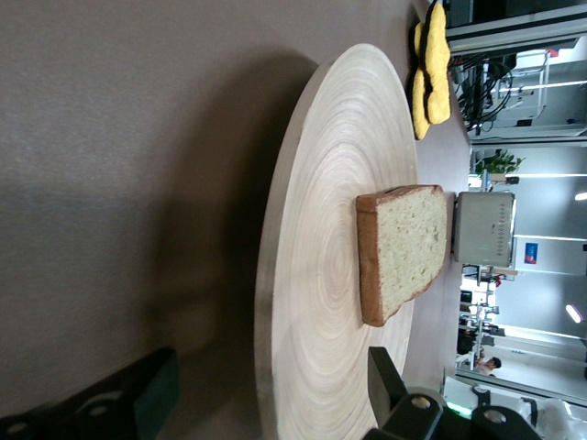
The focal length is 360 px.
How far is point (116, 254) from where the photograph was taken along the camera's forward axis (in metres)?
0.123

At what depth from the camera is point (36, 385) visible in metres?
0.103

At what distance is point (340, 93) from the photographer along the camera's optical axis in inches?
8.10

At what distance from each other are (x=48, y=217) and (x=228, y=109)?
0.095 m

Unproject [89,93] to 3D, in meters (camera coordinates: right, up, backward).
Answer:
(-0.065, 0.041, -0.111)

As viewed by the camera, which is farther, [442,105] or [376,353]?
[442,105]

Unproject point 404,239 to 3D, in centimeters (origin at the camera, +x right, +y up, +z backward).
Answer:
(9.9, -1.4, -32.8)

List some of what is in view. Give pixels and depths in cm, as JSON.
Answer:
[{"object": "plate", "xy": [339, 230], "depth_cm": 27.3}]

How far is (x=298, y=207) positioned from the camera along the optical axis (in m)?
0.190

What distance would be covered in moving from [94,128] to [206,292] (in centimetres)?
8.4

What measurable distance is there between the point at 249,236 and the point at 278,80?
3.67 inches

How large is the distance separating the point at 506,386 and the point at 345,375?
5.874ft

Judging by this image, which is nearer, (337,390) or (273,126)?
(273,126)

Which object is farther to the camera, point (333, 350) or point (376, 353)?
point (333, 350)

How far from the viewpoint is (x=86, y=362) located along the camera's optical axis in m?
0.116

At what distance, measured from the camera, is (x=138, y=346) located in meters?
0.134

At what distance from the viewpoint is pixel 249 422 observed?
0.669 feet

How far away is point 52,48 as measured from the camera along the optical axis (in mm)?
102
